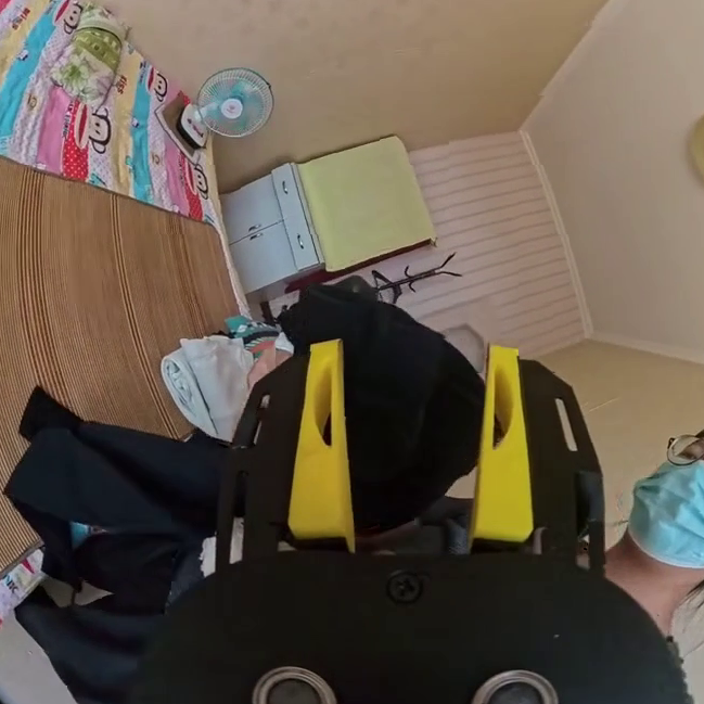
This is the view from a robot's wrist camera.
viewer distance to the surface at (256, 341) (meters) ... 1.305
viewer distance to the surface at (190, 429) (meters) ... 1.050
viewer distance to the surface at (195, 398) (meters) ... 1.031
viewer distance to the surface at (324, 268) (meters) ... 2.436
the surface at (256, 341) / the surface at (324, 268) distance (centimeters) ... 130.3
